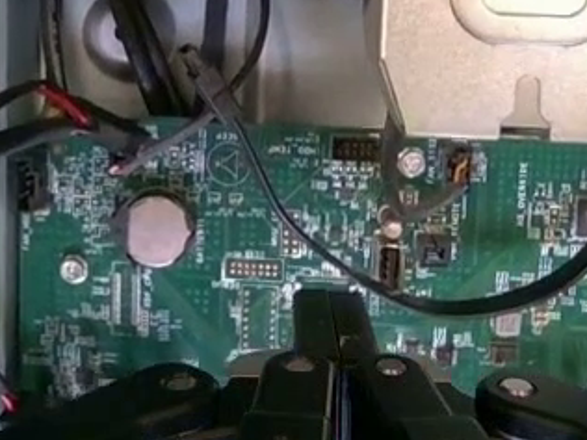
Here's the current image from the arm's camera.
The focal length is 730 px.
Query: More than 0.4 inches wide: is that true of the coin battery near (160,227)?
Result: Yes.
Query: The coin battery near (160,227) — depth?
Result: 20.5 centimetres.
